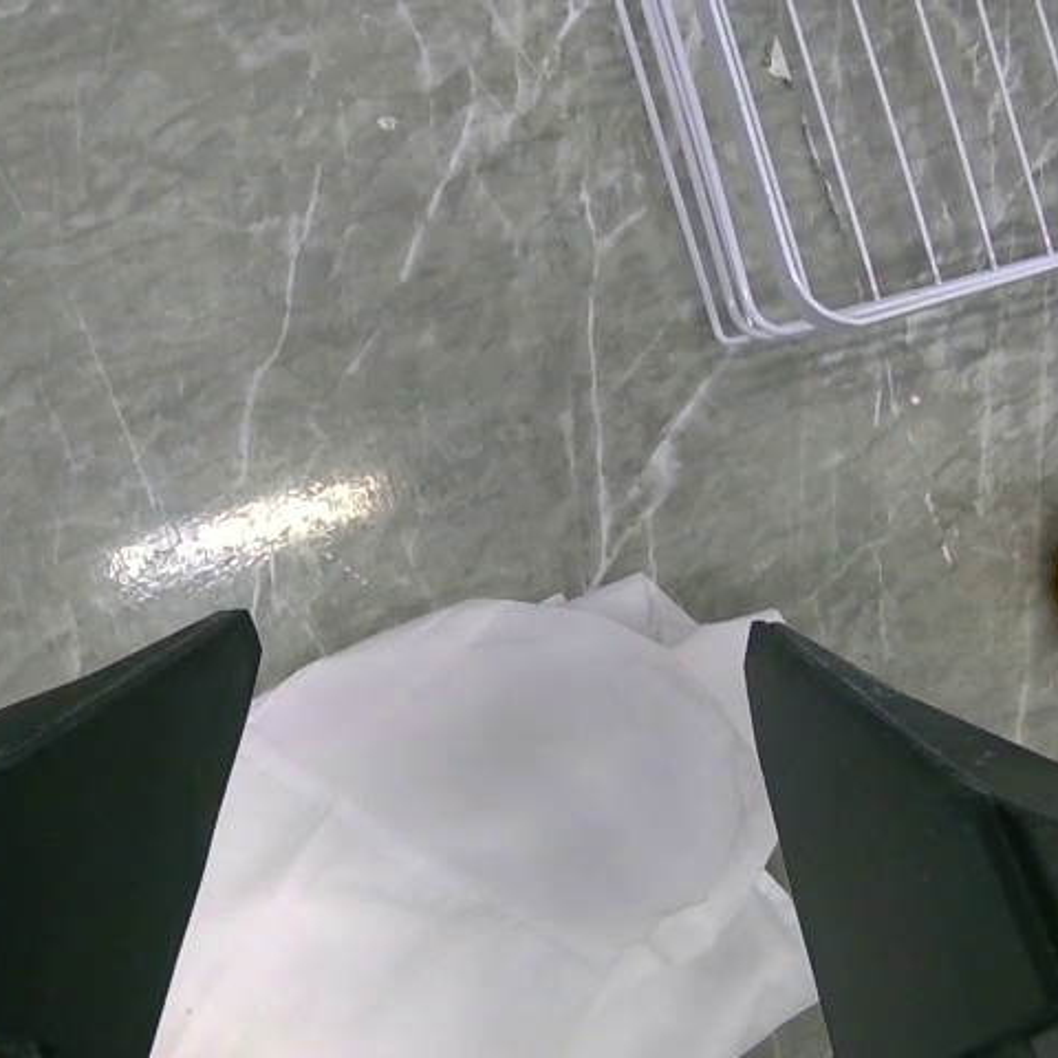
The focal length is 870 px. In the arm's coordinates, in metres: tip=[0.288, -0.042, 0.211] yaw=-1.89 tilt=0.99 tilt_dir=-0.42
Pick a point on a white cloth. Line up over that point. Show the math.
White cloth: at (494, 843)
Going straight down, the gripper lands at: (448, 627)
Offset right in the image ≈ 0.017 m
Offset up in the image ≈ -0.076 m
Image right, in the arm's axes = (cos(yaw), sin(yaw)) = (cos(-1.89), sin(-1.89)) = (-0.314, -0.949)
Image up, in the arm's axes = (-sin(yaw), cos(yaw)) = (0.949, -0.314)
Move = offset right · image right + offset up · image up = 0.017 · (-0.314, -0.949) + (-0.076) · (0.949, -0.314) = (-0.077, 0.008) m
Target = tip + move = (0.288, -0.042) + (-0.077, 0.008) = (0.211, -0.034) m
Distance to move = √((-0.077)² + 0.008²) = 0.077 m
Lined up already (within 0.02 m)? 0.077 ≥ 0.02, so no
